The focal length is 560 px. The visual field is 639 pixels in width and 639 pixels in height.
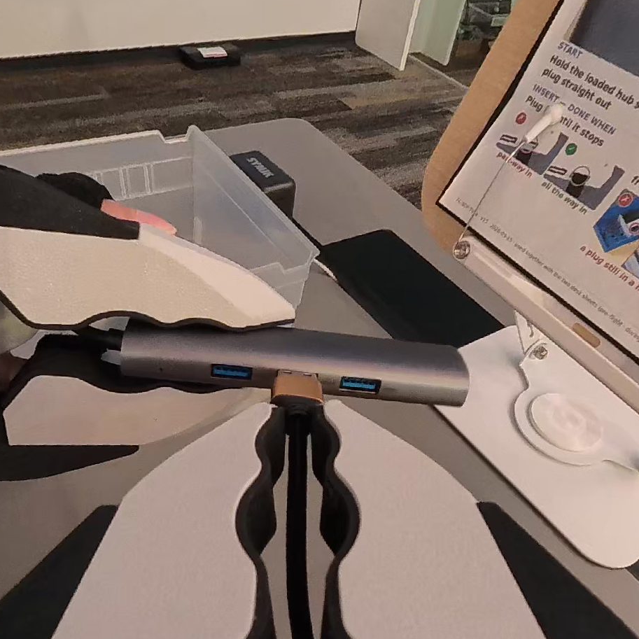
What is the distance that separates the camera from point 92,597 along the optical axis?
7.1 centimetres

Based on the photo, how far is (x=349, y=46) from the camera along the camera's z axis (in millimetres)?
3662

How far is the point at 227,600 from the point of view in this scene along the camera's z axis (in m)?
0.071

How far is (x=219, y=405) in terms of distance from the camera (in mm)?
186

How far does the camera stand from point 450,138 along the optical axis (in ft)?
1.418

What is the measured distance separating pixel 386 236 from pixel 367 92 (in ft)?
8.712

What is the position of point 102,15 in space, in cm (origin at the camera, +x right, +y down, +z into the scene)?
(-95.1, -126.2, 278.5)

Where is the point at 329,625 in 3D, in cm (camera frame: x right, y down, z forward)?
(0.1, 4.0, 6.7)

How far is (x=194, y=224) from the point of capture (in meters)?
0.601

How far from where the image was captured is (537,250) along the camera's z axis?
37.3 cm

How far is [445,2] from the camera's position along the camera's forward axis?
352.7 centimetres

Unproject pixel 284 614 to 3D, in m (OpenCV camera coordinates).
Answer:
(-0.022, 0.185, 0.319)

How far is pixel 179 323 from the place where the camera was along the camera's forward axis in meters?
0.176
